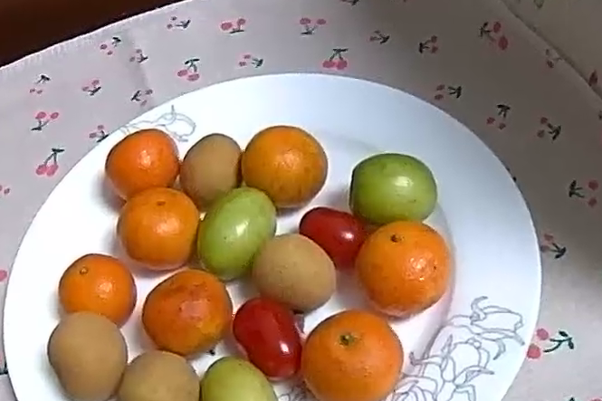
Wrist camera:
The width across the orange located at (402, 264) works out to 32 mm.
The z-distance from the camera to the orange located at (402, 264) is 222 mm.
